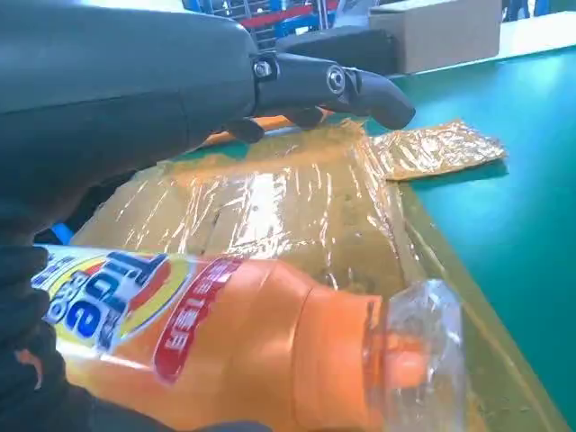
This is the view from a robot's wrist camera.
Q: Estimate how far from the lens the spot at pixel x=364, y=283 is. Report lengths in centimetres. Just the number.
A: 25.1
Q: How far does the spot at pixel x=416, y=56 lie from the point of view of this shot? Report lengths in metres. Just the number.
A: 0.773
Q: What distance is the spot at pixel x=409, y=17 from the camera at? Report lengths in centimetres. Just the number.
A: 74.3
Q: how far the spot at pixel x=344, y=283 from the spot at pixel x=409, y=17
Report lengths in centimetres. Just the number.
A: 68.5
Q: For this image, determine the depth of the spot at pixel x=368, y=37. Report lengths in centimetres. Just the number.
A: 76.1
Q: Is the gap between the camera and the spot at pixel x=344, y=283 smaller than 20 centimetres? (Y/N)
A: N
